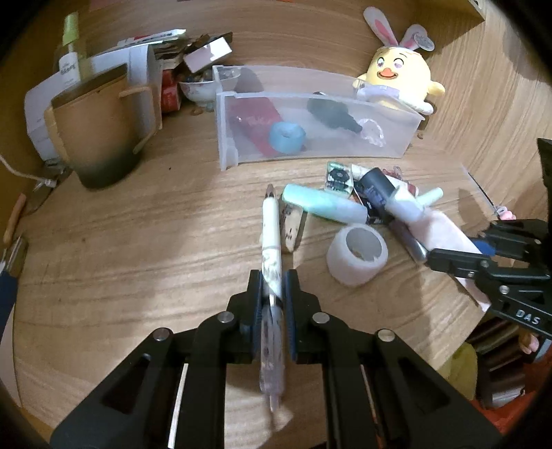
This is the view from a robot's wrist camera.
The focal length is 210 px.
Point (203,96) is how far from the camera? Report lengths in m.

approximately 0.276 m

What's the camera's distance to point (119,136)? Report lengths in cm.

approximately 15.0 cm

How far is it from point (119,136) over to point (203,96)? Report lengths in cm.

approximately 17.5 cm

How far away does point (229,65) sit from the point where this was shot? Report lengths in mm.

approximately 319 mm

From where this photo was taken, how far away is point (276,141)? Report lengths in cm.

approximately 19.6 cm

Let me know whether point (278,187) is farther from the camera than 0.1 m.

yes

